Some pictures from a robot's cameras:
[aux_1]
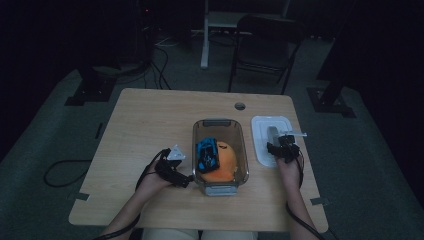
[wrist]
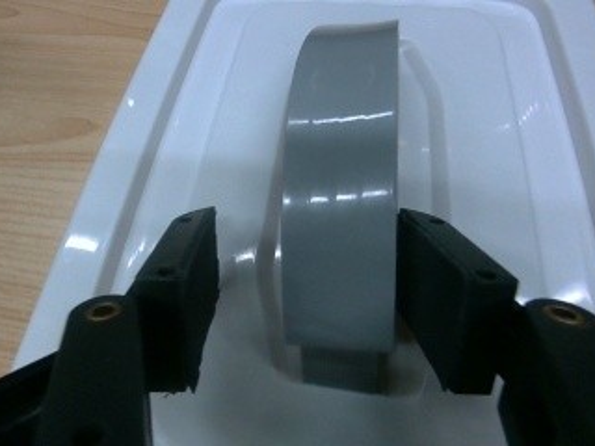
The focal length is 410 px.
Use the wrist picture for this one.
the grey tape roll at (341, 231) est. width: 26 mm
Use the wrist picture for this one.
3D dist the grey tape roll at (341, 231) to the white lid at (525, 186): 79 mm
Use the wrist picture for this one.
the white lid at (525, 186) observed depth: 132 mm
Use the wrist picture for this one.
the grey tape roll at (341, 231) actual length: 89 mm
